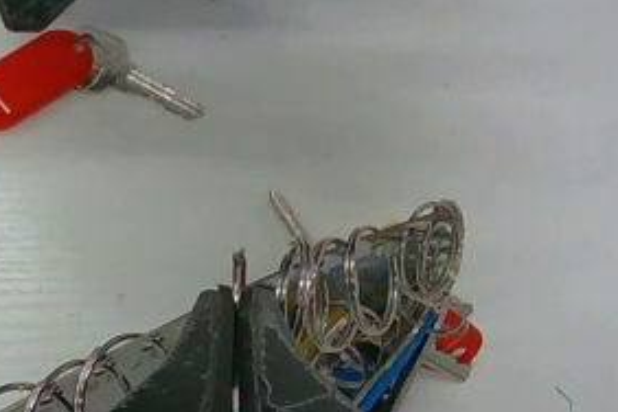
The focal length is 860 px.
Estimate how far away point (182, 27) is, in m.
0.311
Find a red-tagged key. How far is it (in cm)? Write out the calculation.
Position in the image: (53, 64)
Edges: (12, 53), (43, 106)
Size in pixels = sqrt((43 - 12)^2 + (106 - 53)^2) = 61 px
Real size: about 2.0 cm
Distance = focal length * real size / size in pixels = 860 * 2.0 / 61 = 28.2 cm
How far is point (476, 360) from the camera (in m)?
0.297
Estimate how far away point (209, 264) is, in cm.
28.4
